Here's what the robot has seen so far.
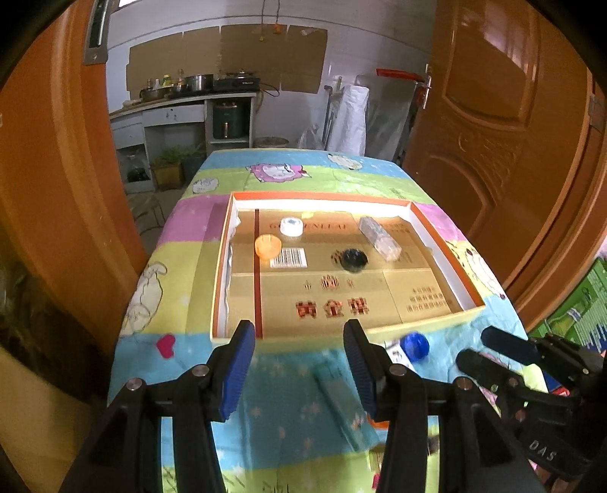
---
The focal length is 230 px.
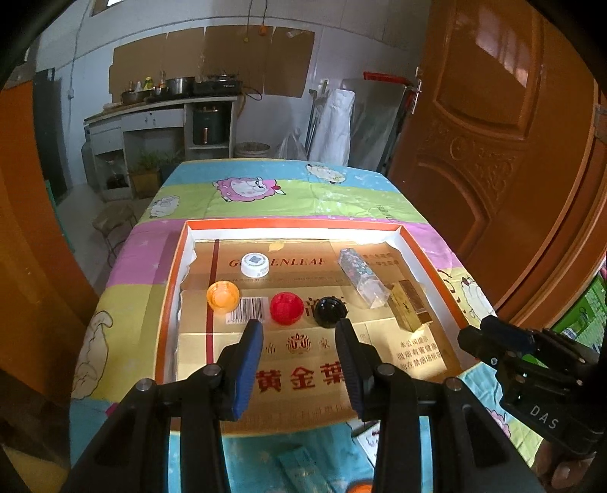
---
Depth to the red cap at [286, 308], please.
approx. 0.208 m

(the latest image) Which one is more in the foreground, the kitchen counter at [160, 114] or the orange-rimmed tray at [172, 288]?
the orange-rimmed tray

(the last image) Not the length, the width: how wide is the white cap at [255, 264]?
approx. 0.030 m

